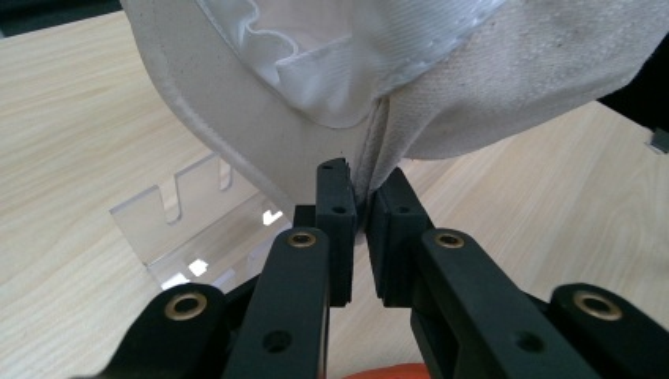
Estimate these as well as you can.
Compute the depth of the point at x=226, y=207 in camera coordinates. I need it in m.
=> Depth: 0.246 m.
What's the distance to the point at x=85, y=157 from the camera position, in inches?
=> Somewhere near 10.3 in.
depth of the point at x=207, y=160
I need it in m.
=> Estimated at 0.199 m.
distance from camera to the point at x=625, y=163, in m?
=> It's about 0.380 m away.
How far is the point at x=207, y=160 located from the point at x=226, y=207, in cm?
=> About 5.5 cm, straight-line.
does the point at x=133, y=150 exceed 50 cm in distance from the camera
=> No
